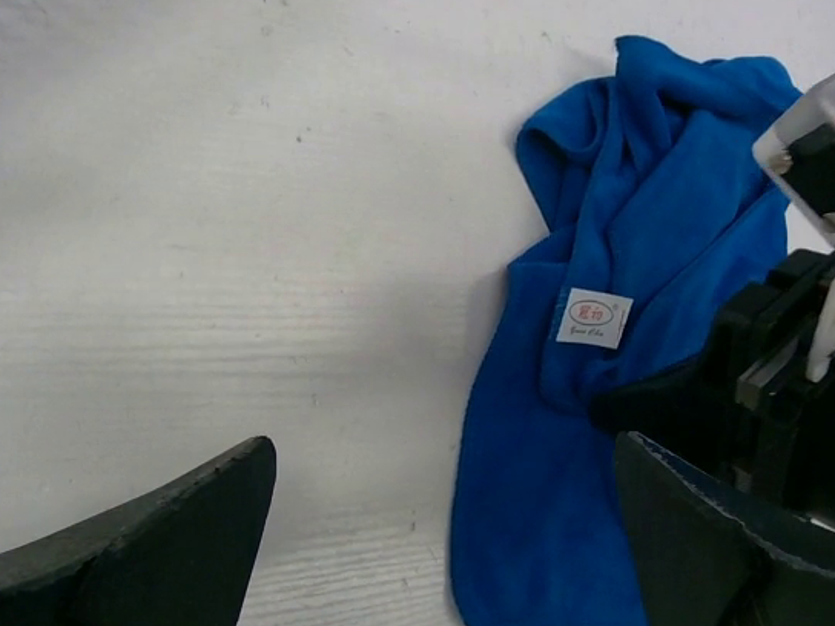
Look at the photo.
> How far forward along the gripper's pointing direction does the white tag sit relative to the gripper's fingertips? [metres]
About 0.112 metres, forward only.
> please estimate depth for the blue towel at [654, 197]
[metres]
Close to 0.297 metres.
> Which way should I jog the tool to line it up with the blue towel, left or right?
That's right.
